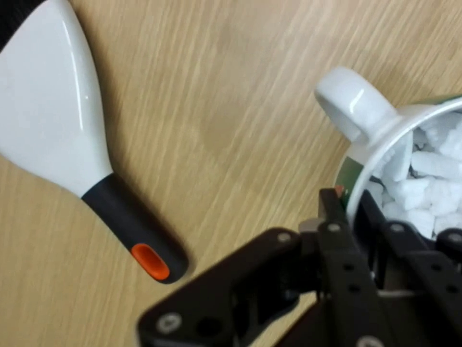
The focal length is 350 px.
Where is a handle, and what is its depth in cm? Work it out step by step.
Location: (158, 252)
Opposite edges: (97, 183), (180, 277)
Size in pixels = √((180 − 97)² + (277 − 183)²) = 125 px
True size ≈ 10.0 cm
Depth = focal length × true size / size in pixels = 350 × 10.0 / 125 = 28.0 cm
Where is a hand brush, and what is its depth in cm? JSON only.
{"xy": [36, 112], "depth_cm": 27.2}
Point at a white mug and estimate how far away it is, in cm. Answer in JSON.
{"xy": [374, 123], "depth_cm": 14.8}
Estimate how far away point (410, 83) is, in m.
0.226
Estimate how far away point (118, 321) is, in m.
0.356
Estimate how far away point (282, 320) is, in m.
0.119
